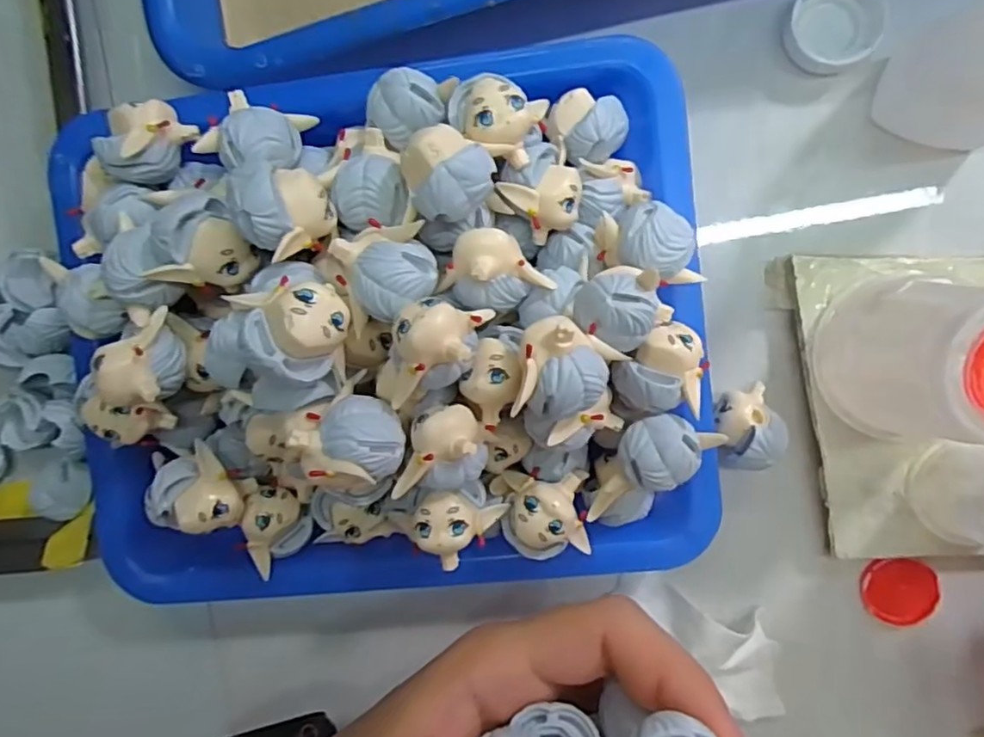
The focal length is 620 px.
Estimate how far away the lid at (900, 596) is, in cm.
22.2
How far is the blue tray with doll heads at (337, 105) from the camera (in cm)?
19.8
